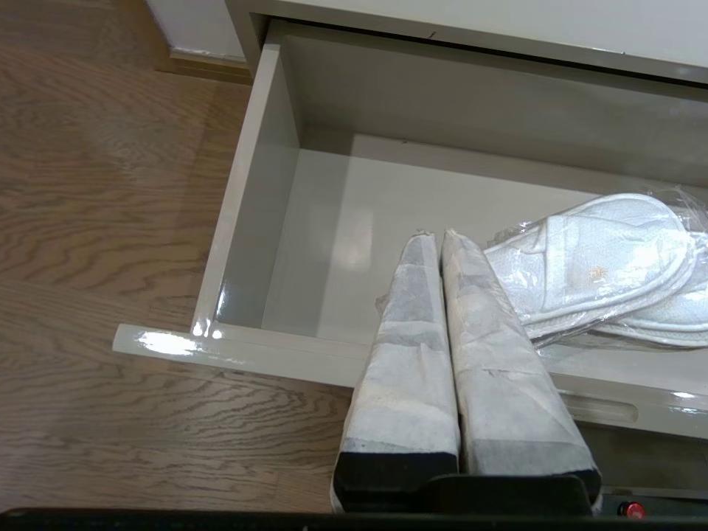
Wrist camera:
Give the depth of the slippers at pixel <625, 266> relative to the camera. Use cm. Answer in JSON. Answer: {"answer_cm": 45.5}
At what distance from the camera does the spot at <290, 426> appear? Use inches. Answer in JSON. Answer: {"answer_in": 35.4}
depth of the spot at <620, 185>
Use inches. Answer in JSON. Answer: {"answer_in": 22.0}
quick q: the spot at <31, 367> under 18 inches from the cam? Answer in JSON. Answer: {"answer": false}
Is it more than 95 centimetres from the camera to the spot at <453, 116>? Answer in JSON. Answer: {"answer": false}
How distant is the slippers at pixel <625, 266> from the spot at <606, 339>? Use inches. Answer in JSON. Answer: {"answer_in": 3.8}
